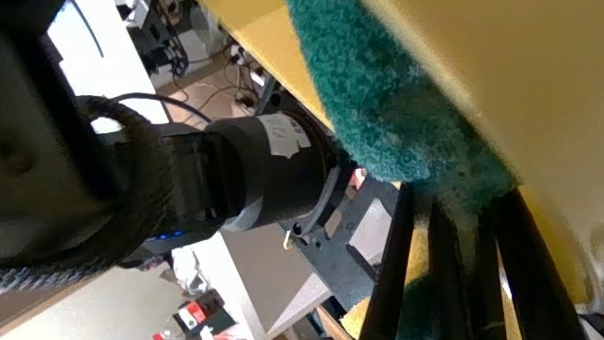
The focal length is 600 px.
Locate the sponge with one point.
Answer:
(369,75)

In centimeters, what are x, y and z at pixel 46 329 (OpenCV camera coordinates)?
(-137.9, 87.7, 348.1)

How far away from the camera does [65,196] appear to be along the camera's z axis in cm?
12.6

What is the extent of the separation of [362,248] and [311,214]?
0.162 feet

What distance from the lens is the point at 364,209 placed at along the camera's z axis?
18.41 inches

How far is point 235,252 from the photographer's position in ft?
4.77

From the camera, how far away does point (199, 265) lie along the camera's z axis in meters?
1.69

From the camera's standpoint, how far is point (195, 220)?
1.324ft

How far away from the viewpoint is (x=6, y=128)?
125 millimetres

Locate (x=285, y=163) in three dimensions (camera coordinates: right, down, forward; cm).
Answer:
(-1.0, -0.5, 44.2)

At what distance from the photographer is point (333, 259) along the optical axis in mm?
500

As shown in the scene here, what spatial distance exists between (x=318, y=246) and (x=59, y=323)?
3.38 meters

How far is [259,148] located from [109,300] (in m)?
3.47

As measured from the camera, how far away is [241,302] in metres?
1.59
